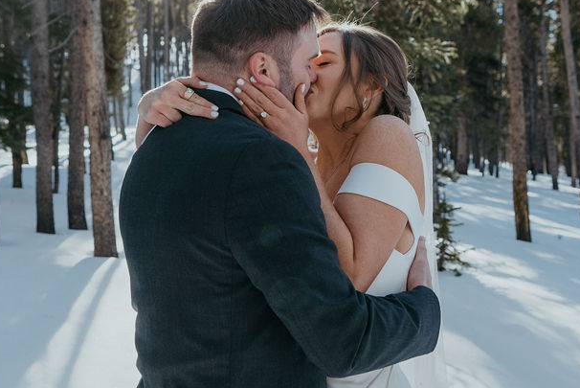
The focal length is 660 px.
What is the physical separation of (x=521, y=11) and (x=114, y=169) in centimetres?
1924

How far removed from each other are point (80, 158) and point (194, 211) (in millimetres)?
13948

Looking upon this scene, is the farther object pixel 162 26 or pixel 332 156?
pixel 162 26

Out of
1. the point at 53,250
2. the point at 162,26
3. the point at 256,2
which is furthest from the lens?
the point at 162,26

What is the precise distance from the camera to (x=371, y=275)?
72.9 inches

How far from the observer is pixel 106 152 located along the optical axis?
36.1ft

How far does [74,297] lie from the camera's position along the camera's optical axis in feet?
26.6

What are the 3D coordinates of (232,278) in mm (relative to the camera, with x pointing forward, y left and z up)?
(1499, 131, -188)

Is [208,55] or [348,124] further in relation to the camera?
[348,124]

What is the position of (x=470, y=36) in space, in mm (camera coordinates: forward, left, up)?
(27787, -7565, 6599)

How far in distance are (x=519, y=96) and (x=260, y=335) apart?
16.5 metres

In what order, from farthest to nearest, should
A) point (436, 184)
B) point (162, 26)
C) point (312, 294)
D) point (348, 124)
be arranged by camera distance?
point (162, 26) → point (436, 184) → point (348, 124) → point (312, 294)

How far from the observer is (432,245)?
2331mm

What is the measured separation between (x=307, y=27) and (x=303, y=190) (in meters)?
0.55

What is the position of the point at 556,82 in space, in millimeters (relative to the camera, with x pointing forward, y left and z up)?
(39057, -15548, 6512)

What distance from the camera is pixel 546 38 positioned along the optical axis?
97.4ft

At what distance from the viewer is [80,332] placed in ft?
22.0

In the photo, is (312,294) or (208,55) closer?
(312,294)

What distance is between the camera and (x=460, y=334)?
27.0 ft

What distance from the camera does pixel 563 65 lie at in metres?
33.7

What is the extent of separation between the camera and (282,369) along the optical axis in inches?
63.3

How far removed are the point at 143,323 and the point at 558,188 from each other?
3178cm

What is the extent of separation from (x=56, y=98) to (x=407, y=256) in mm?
18496
